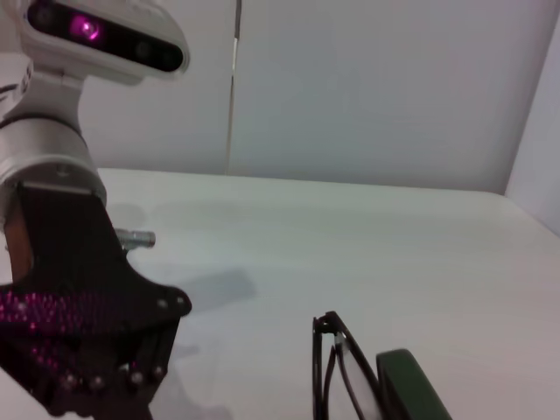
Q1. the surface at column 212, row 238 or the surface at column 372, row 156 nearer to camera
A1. The surface at column 212, row 238

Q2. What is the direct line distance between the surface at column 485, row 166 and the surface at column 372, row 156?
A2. 0.181 m

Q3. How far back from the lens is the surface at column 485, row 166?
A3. 0.815 m

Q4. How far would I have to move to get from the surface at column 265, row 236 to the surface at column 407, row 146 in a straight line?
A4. 0.304 m

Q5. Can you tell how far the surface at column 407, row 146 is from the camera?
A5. 0.781 m

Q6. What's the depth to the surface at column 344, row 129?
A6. 0.754 m

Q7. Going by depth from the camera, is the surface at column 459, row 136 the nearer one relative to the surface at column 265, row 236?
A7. No

